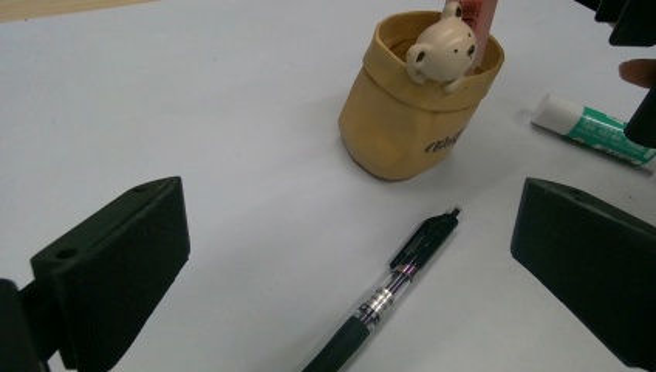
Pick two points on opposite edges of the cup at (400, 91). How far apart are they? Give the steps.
Actual span ≈ 6.9 cm
Edge pixels: (359, 72), (467, 122)
Span in the image = √((467 - 359)² + (122 - 72)²) = 119 px
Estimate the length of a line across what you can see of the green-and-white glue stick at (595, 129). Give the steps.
Actual span ≈ 2.5 cm
Edge pixels: (589, 146), (602, 113)
Span in the image = √((602 - 589)² + (146 - 113)²) = 35 px
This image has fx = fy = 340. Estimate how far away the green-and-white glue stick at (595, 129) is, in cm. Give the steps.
Distance = focal length × actual span / span in the image = 340 × 2.5 / 35 = 24.3 cm
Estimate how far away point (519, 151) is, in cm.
25.5
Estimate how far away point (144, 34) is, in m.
0.28
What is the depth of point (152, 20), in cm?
29.9
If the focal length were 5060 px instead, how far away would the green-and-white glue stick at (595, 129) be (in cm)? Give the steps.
Distance = focal length × actual span / span in the image = 5060 × 2.5 / 35 = 361.4 cm
